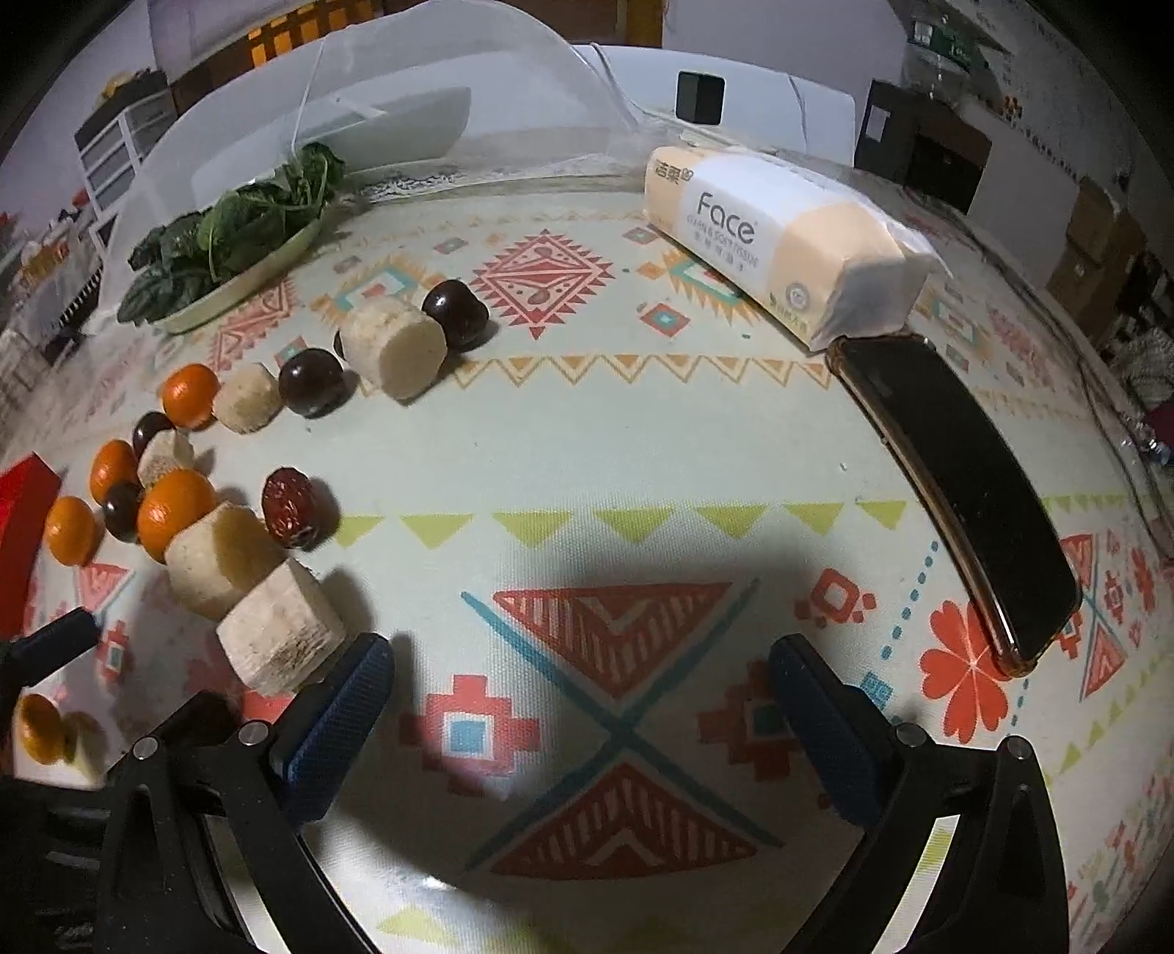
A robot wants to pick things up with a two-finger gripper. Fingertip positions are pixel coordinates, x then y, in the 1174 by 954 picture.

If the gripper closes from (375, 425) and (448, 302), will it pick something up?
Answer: No

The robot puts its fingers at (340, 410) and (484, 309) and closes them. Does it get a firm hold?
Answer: No

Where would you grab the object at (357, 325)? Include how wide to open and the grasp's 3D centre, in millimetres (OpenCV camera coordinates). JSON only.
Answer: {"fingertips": [[371, 412], [463, 348]], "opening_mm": 43, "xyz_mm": [-60, -47, 155]}

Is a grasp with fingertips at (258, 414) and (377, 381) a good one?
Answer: No

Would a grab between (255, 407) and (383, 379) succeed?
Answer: No

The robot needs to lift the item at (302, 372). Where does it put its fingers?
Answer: [[277, 458], [346, 341]]

